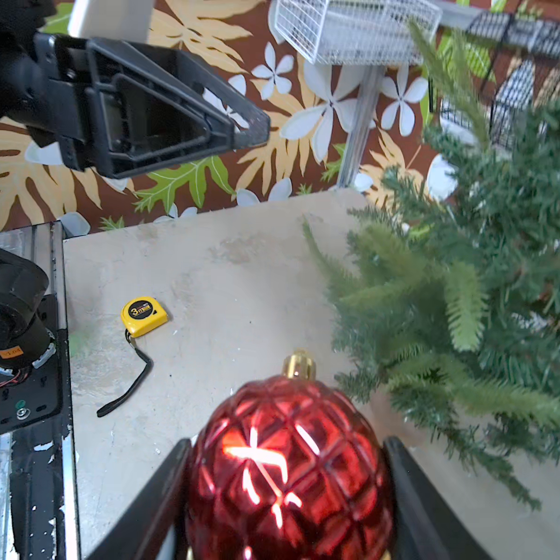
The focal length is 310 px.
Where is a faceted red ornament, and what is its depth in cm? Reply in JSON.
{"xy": [290, 479], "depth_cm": 6.8}
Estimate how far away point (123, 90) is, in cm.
16.7
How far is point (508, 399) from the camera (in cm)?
20.7
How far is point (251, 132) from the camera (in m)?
0.209
